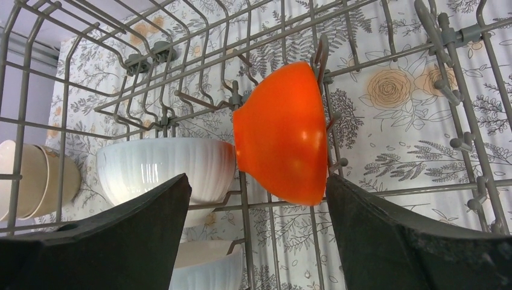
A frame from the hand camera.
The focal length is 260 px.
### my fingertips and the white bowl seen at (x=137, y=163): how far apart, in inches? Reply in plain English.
The white bowl seen at (x=137, y=163) lies roughly 3.5 inches from the fingertips.

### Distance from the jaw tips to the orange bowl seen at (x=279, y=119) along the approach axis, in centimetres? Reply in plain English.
Ignoring sideways offset, the orange bowl seen at (x=279, y=119) is ahead of the fingertips along the approach axis by 3.9 centimetres.

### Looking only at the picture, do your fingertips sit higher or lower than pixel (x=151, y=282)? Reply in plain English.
In the picture, the fingertips appear higher than pixel (x=151, y=282).

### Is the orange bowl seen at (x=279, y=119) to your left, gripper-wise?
No.

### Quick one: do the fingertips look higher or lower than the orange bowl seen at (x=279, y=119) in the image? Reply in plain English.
The fingertips are lower in the image.

